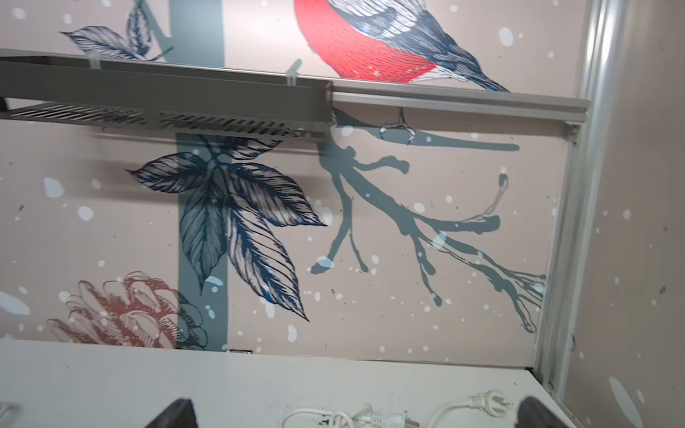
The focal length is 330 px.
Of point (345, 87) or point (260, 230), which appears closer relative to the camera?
point (345, 87)

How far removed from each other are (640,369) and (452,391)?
0.239m

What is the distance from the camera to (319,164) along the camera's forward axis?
56.7cm

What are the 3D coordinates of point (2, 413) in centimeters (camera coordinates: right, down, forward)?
(-41.0, 22.6, 41.5)

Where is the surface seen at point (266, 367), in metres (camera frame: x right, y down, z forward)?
(-0.119, 0.227, 0.527)

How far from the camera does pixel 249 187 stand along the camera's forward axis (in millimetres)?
574

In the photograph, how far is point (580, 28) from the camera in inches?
20.37

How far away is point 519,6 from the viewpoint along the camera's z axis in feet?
1.703

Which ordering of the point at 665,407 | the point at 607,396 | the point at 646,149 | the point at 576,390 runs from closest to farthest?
the point at 665,407
the point at 646,149
the point at 607,396
the point at 576,390

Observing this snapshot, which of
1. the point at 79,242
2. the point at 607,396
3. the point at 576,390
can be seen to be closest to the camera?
the point at 607,396

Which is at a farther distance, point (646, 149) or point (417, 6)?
point (417, 6)

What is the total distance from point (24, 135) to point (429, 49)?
665 millimetres

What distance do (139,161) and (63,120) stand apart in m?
0.153

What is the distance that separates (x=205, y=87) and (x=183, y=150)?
8.63 inches

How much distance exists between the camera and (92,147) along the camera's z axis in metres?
0.567

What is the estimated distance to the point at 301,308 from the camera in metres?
0.594

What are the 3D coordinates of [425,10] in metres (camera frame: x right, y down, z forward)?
(0.132, -0.299, 0.529)

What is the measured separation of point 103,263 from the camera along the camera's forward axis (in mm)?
587

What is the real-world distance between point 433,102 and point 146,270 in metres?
0.543

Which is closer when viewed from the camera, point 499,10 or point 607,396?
point 607,396

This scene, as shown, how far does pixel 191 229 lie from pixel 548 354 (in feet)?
2.117

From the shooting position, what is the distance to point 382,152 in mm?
560

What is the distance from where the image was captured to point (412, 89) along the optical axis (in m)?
0.490
